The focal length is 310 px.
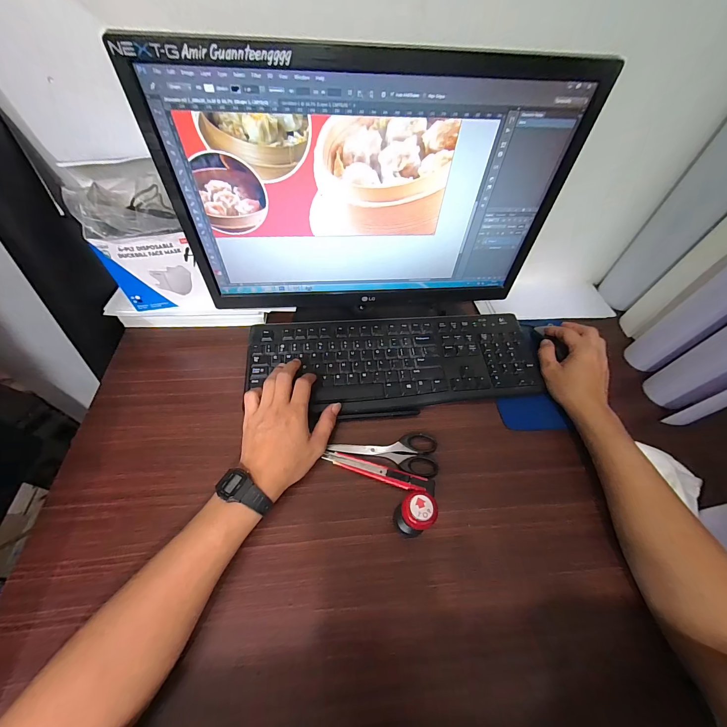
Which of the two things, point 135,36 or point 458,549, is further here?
point 458,549

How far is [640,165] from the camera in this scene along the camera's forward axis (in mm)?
439

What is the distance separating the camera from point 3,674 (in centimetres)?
27.4

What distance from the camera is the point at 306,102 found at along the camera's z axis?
0.901 ft

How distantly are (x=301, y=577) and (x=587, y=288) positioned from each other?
2.306 ft

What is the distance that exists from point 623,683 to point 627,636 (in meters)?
0.040

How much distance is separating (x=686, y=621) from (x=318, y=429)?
411mm

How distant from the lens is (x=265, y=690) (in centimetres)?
28.5

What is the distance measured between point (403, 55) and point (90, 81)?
341 mm

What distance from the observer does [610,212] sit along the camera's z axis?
0.498 metres

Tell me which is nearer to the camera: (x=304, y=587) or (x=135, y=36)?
(x=135, y=36)

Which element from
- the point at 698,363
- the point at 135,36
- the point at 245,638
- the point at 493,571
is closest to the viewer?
the point at 135,36

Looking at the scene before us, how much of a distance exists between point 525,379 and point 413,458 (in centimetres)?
21.4

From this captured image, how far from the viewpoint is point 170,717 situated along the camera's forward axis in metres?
0.263

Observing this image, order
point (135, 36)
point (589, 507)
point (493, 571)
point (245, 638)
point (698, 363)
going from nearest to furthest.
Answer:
1. point (135, 36)
2. point (245, 638)
3. point (493, 571)
4. point (589, 507)
5. point (698, 363)

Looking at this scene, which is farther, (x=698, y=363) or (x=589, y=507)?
(x=698, y=363)

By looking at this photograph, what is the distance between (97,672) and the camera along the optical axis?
0.231 meters

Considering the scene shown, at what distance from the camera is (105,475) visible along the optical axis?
371mm

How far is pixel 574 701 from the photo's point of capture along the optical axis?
0.300m

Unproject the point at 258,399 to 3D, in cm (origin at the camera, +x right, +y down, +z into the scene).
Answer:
(-13.2, 4.6, 38.6)

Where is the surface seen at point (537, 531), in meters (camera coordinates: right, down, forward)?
(0.202, 0.195, 0.358)

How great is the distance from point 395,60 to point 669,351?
1.767ft

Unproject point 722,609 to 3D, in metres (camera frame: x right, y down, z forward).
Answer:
(0.324, 0.222, 0.277)
